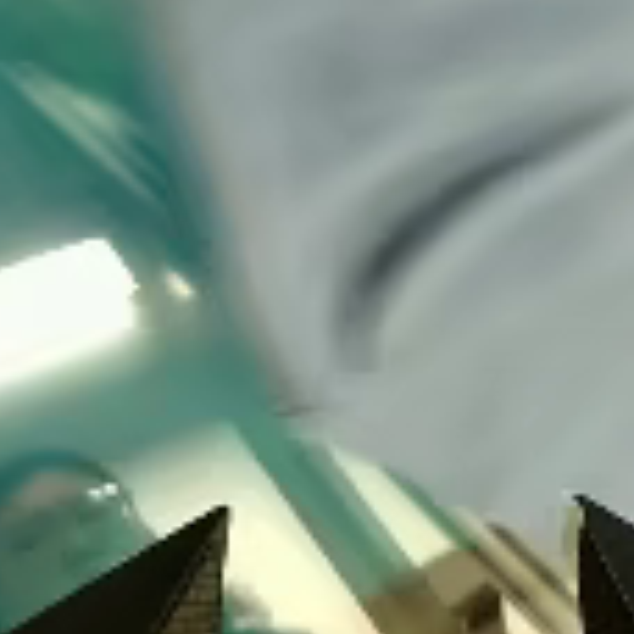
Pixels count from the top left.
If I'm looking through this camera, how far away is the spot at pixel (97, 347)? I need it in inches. 9.5 in
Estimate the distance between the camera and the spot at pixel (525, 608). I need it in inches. 16.1 in
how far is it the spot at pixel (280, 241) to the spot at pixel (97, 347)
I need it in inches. 1.6 in
